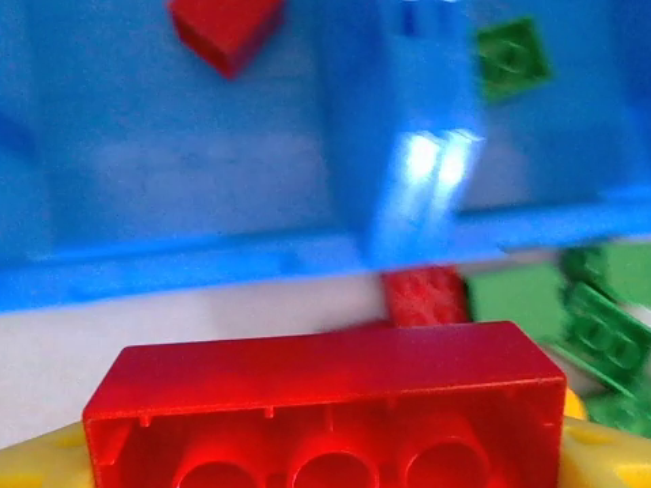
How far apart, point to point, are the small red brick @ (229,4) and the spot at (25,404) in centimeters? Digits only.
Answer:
18.7
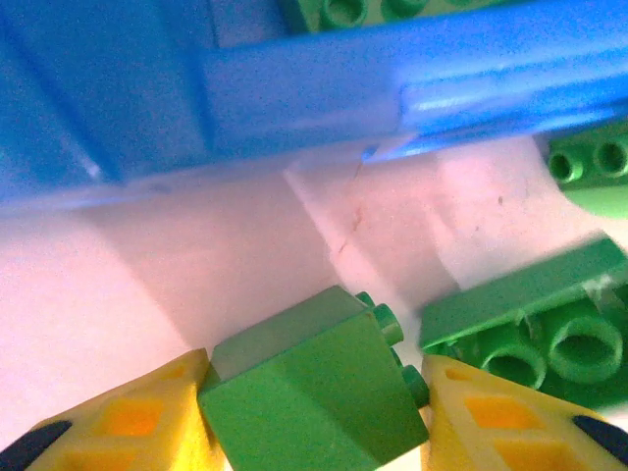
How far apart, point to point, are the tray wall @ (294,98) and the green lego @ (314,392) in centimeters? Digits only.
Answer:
5.5
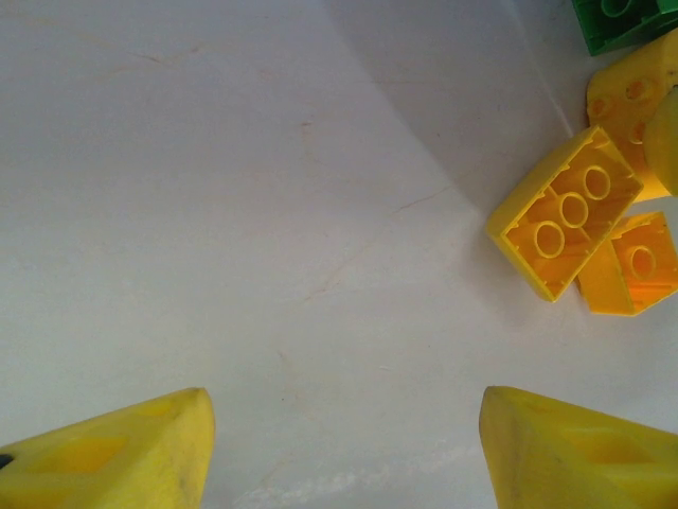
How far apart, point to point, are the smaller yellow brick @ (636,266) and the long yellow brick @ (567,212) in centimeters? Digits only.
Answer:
3.7
